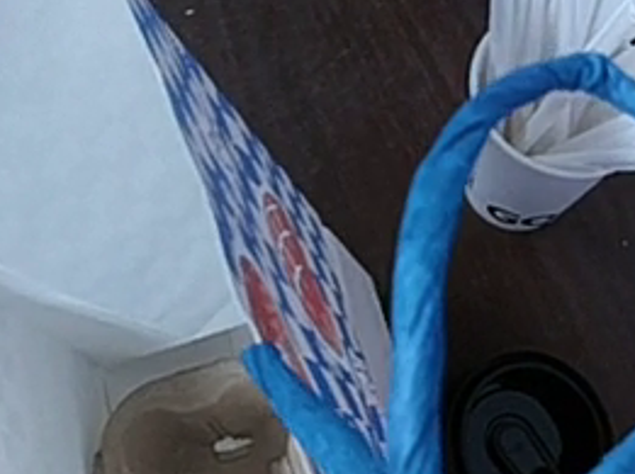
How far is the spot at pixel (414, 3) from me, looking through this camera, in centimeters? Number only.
50.1
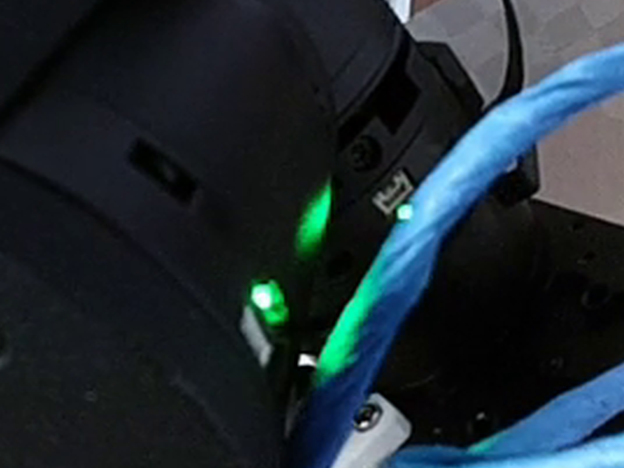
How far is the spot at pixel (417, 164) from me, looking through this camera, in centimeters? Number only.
13.1
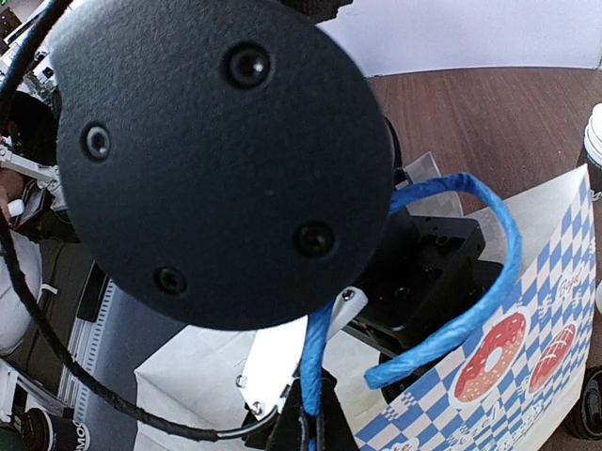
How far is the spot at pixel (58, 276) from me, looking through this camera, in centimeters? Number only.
69.6
